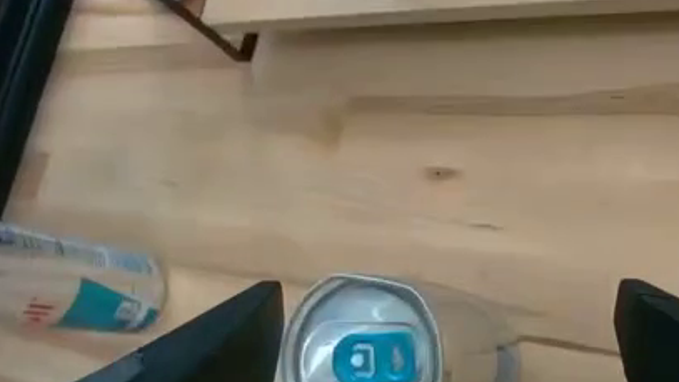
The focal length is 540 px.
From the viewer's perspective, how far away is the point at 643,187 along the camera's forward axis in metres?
0.250

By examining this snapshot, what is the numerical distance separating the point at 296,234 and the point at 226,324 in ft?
0.831

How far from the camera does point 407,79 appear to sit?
1.088ft

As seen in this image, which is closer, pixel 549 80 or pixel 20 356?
pixel 549 80

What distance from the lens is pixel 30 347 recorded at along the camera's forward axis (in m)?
0.417

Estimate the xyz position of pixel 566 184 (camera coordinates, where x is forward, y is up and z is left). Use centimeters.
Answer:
(26.9, 0.4, -11.7)

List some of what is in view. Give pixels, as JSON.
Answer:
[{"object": "blue-topped can", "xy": [361, 362]}]

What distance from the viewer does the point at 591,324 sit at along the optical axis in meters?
0.244

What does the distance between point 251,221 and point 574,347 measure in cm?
20.9

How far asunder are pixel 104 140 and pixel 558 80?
338 mm

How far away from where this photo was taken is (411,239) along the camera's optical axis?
301 mm

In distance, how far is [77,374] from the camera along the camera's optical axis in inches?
15.28

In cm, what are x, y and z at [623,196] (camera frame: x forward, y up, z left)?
(25.3, -0.2, -14.0)

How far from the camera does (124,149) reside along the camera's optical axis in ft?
1.416

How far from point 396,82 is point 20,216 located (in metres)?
0.327

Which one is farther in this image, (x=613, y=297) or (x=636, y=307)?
(x=613, y=297)

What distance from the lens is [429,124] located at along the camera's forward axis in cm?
31.6

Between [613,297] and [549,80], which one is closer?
[613,297]
